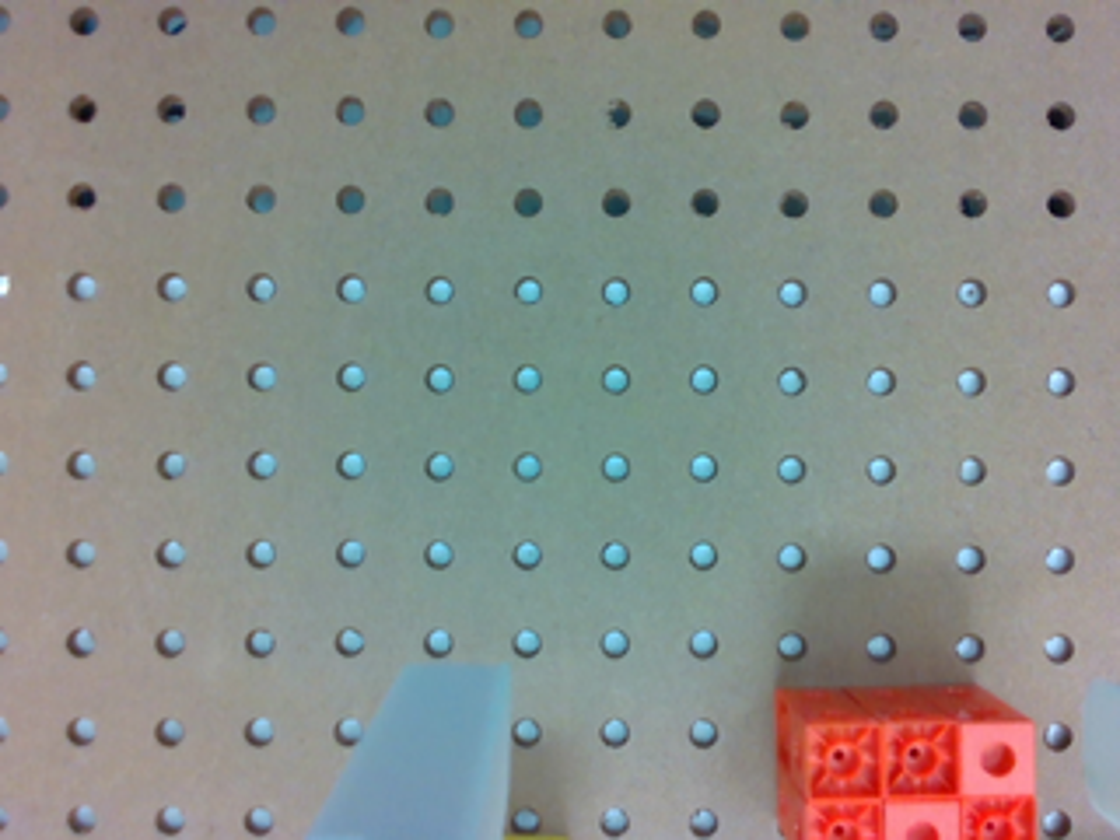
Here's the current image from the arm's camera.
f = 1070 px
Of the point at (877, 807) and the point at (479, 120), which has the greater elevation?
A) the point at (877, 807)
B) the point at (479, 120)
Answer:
A
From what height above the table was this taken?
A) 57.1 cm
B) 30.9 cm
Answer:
B
